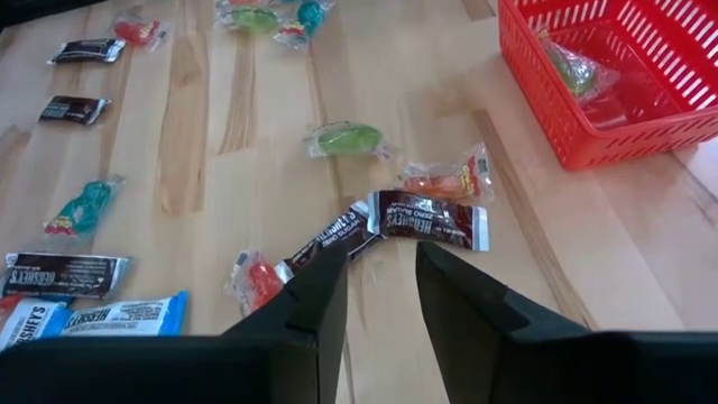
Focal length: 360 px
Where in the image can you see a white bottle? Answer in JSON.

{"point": null}

Where in the image do you see a dark brown mini bar, and how far from the camera (in centimetres)? Answer in JSON.

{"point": [430, 219], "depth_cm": 21.8}

What's the depth to the surface at 118,178, in centimetres? Answer in JSON.

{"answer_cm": 29.3}

What's the range from the camera to the red basket at pixel 628,83, in centimetres? Answer in JSON.

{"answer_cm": 25.2}

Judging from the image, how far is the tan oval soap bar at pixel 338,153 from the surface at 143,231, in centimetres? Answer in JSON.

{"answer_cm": null}

